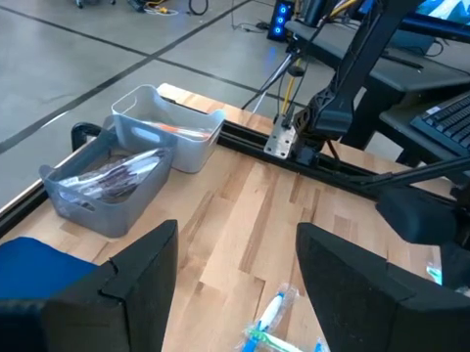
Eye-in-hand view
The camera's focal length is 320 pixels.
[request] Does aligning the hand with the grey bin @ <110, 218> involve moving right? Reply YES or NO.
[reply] NO
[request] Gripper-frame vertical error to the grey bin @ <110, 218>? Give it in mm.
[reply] In the gripper frame, the vertical correction needed to align with the grey bin @ <110, 218> is 145 mm down.
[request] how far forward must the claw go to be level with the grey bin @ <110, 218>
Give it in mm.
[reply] Measured along the approach axis, the fingertips are short of the grey bin @ <110, 218> by 294 mm.
